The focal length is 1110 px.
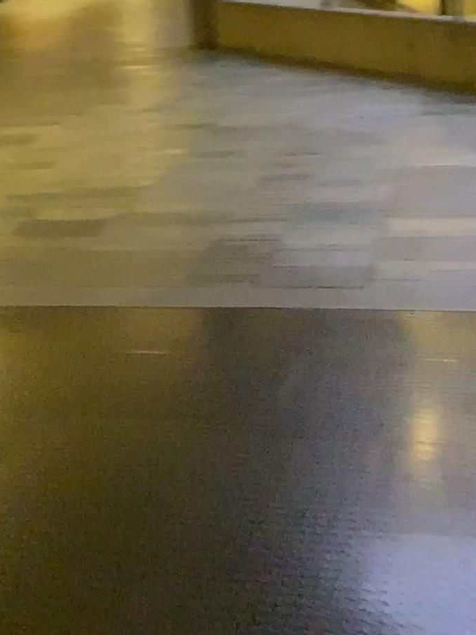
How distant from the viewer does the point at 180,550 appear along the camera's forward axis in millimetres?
2508

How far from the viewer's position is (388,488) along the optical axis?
272cm

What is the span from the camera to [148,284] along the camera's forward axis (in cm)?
451

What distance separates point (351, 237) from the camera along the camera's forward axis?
487 cm

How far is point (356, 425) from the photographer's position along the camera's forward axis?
308cm

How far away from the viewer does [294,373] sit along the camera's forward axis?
3.51 m

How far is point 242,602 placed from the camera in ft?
7.57

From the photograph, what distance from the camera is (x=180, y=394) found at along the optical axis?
3395mm
